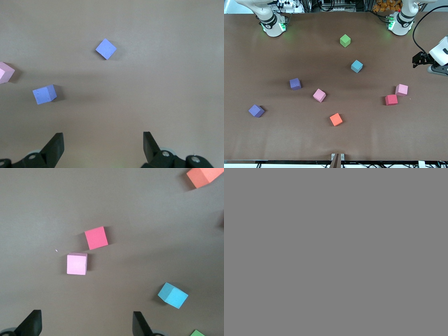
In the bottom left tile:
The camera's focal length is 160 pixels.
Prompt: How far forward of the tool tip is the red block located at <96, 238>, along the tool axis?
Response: 33.1cm

